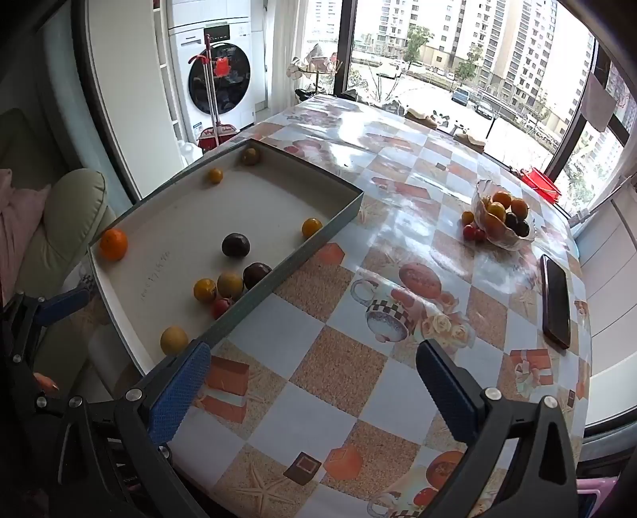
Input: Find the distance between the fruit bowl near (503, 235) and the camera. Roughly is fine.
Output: 26cm
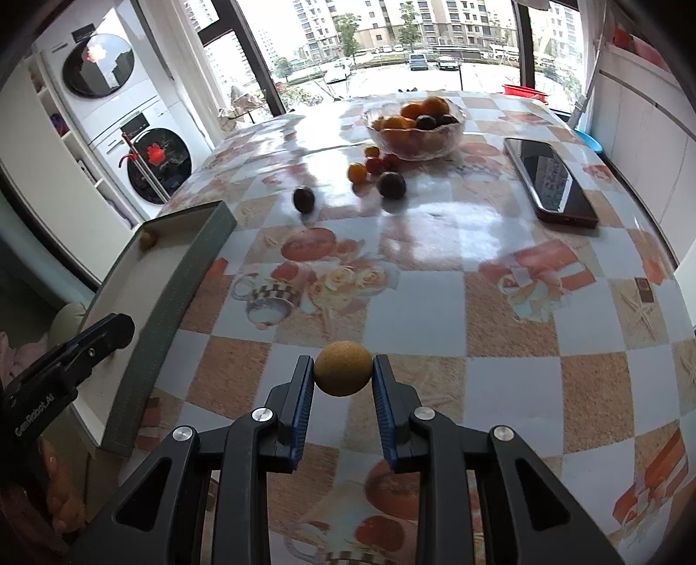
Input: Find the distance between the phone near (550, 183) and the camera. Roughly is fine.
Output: 19cm
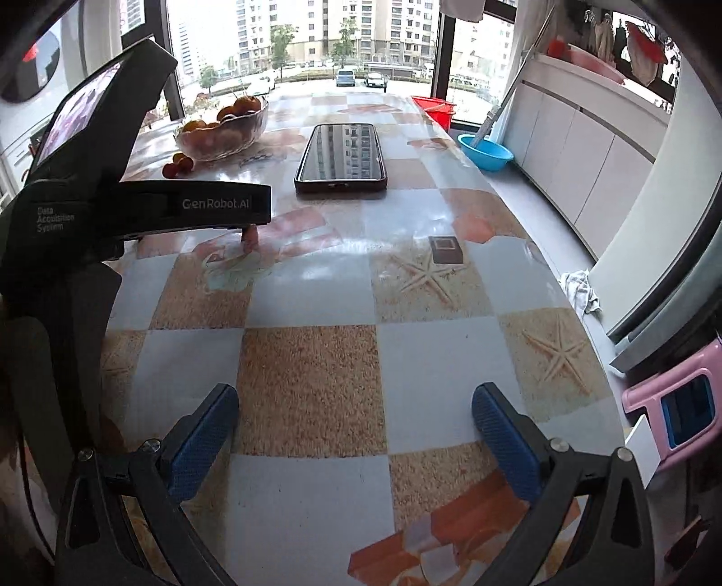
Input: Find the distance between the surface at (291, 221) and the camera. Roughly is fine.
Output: 19cm
